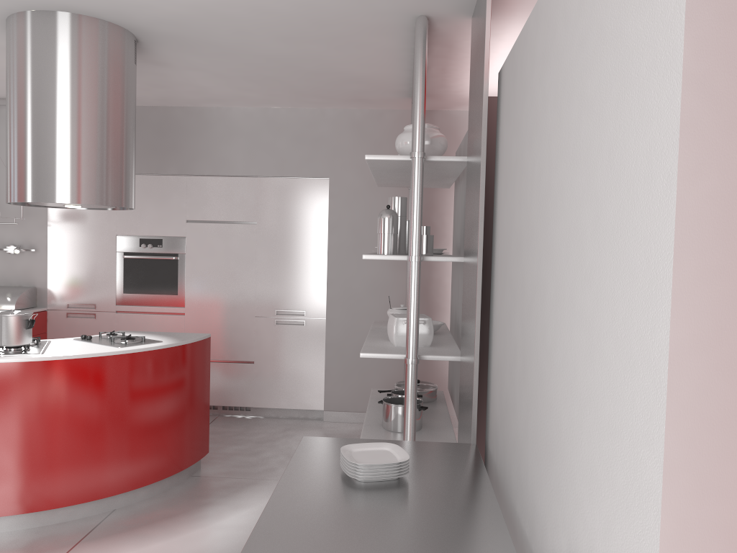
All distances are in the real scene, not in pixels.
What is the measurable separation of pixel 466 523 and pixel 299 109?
409cm

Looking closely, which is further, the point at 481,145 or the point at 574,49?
the point at 481,145

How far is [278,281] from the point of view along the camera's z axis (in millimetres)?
5338

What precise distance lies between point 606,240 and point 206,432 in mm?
3505

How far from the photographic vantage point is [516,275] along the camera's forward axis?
81.6 inches

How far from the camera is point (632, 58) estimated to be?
3.44ft

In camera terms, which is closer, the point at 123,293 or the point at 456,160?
the point at 456,160

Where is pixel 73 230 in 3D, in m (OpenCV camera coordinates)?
(-2.51, -0.39, 5.42)

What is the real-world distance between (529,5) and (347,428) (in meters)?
3.46

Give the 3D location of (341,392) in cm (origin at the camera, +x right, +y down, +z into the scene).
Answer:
(-23, 97, 535)

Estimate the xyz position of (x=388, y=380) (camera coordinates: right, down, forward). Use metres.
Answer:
(0.17, 0.87, 5.32)

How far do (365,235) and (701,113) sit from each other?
175 inches

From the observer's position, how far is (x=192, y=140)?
17.5 ft

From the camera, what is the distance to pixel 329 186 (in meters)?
5.28

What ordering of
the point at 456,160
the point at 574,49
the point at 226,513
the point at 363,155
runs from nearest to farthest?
1. the point at 574,49
2. the point at 456,160
3. the point at 226,513
4. the point at 363,155

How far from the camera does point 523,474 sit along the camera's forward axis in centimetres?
186

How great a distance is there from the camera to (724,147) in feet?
2.82

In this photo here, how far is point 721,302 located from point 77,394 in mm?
3182

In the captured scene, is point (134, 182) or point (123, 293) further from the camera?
point (123, 293)

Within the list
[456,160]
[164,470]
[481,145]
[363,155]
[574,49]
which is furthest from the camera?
[363,155]

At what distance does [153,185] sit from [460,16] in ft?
10.6

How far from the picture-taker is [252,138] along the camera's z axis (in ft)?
17.4

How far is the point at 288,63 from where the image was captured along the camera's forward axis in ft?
13.0
